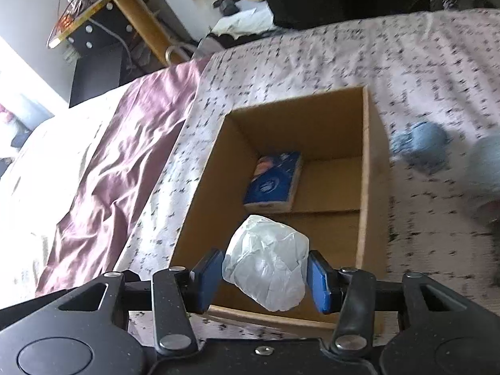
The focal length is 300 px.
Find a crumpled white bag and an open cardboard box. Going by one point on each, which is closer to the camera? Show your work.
Crumpled white bag: at (265, 266), depth ≈ 12.6 cm
Open cardboard box: at (366, 144), depth ≈ 21.0 cm
Compare the depths: 12.6 < 21.0
Answer: crumpled white bag
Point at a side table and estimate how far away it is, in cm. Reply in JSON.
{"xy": [141, 19], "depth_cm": 83.7}
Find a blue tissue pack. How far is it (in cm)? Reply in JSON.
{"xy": [274, 182], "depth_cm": 31.9}
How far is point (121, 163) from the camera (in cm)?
55.5
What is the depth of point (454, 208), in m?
0.249
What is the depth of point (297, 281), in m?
0.124
